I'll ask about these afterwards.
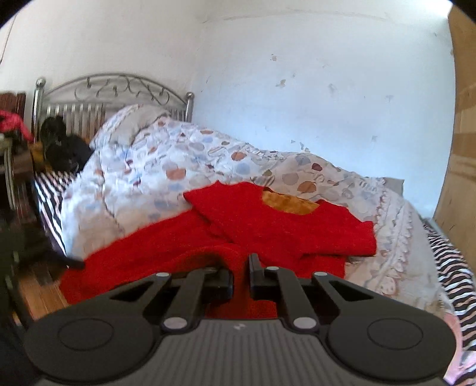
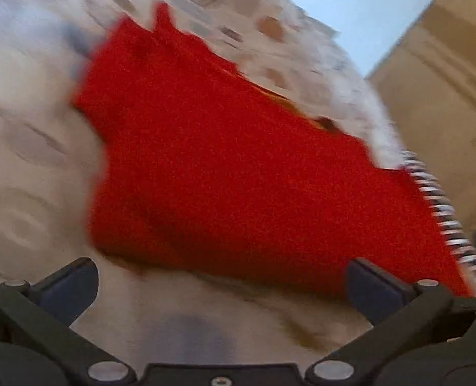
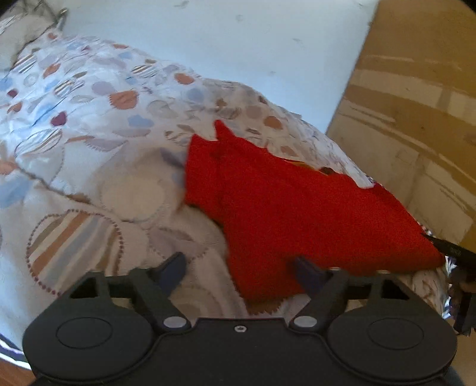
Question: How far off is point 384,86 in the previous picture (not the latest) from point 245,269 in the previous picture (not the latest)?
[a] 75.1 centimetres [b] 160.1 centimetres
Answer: b

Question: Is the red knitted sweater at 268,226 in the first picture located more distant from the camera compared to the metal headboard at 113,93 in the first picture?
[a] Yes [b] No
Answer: b

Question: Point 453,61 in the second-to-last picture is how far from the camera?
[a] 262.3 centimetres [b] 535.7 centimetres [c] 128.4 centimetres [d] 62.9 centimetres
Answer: c

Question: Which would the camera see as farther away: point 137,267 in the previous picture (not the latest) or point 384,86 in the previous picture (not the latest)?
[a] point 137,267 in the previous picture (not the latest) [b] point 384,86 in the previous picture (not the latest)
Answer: b

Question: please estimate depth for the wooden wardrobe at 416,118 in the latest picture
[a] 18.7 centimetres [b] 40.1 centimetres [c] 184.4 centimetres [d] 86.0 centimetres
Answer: d

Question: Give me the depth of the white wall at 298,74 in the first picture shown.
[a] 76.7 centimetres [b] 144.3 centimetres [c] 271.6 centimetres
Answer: b

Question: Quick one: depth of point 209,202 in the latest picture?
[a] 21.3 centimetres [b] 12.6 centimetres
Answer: a

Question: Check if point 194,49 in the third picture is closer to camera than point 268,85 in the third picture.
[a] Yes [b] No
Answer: a

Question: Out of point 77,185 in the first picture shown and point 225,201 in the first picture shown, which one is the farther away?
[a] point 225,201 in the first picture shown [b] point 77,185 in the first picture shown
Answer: b

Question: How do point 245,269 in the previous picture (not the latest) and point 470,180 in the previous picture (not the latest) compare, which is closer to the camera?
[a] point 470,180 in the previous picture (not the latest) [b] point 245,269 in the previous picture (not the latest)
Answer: b

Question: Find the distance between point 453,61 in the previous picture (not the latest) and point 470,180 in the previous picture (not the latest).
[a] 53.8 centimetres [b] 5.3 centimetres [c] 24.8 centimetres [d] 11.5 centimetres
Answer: a

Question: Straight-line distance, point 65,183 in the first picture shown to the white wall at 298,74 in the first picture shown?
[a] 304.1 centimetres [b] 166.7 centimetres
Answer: b

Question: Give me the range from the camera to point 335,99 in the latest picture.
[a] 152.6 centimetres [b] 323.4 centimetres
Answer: a

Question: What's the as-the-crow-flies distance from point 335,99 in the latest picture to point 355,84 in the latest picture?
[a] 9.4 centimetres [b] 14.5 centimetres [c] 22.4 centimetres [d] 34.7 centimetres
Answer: c

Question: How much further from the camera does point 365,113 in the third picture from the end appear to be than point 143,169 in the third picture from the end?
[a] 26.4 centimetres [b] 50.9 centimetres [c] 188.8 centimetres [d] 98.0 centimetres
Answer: b

